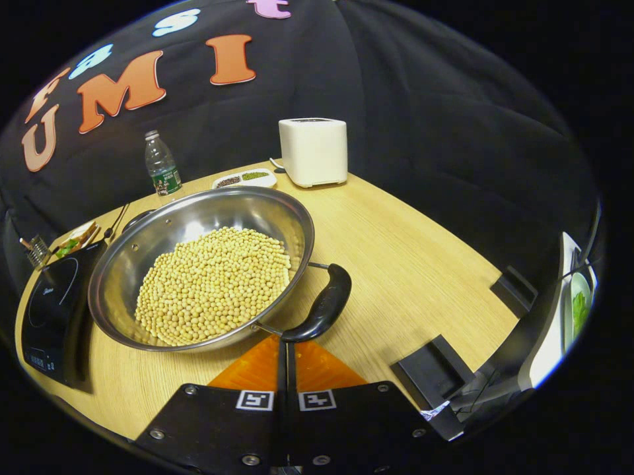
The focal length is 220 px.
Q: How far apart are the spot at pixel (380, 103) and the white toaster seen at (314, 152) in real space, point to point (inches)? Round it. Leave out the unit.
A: 23
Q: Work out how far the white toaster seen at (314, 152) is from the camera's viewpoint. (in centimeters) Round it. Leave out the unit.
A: 39
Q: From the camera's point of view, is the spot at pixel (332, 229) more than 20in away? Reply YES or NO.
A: NO
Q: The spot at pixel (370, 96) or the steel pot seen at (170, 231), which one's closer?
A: steel pot seen at (170, 231)
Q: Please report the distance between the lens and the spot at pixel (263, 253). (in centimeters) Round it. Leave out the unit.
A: 25
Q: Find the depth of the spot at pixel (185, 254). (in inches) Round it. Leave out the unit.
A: 10
